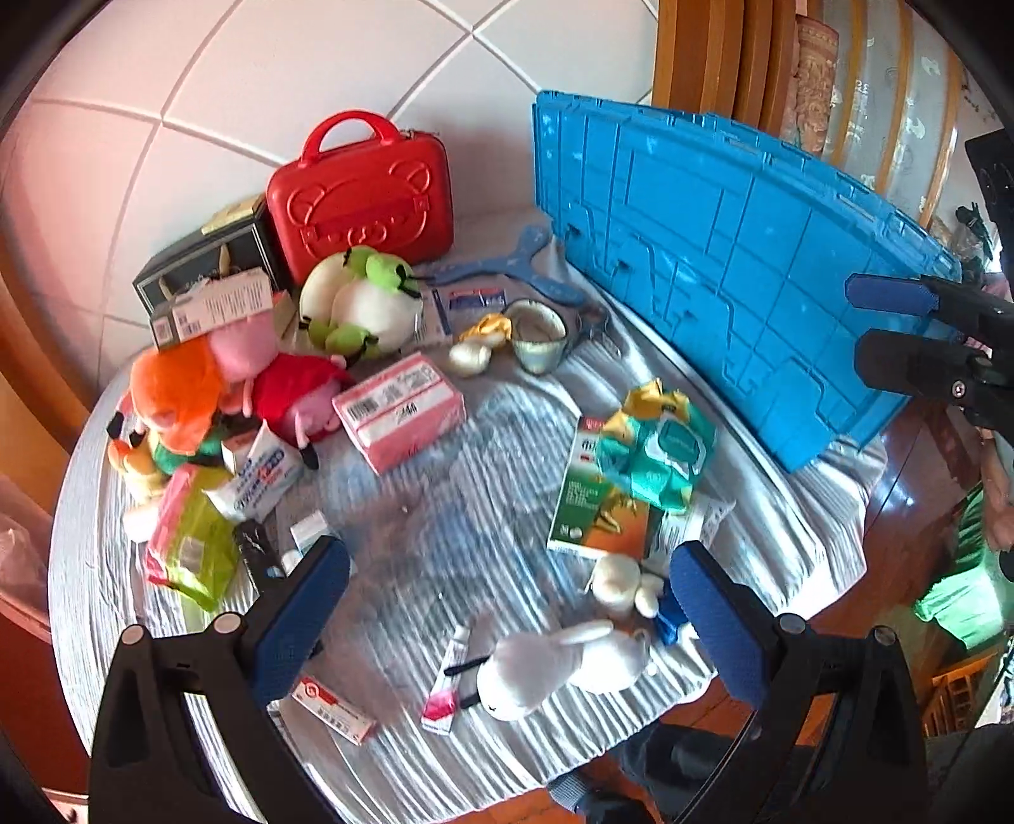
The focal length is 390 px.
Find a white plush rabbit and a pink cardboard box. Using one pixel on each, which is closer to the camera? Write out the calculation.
White plush rabbit: at (545, 665), depth ≈ 23.8 cm
Pink cardboard box: at (399, 405), depth ≈ 38.2 cm
Compare the depths: 23.8 < 38.2
Closer: white plush rabbit
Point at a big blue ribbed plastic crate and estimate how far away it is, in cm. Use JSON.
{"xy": [729, 266], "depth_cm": 29.6}
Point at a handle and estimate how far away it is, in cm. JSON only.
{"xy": [389, 128], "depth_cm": 45.1}
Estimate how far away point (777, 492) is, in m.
0.35
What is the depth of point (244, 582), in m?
0.31
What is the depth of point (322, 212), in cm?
48.2
